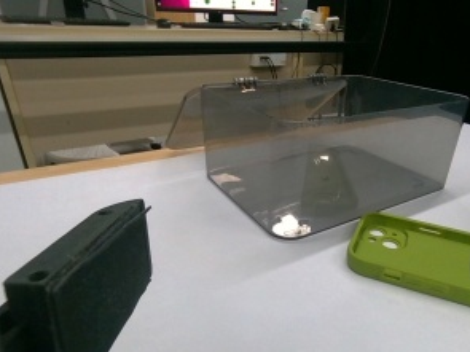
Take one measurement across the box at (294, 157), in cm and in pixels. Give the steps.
Physical span ≈ 25.5 cm
Edges: (206, 159), (452, 154)
Span in pixels = √((452 - 206)² + (159 - 154)²) = 246 px
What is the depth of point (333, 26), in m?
1.765
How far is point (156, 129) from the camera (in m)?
1.485
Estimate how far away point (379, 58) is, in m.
1.486
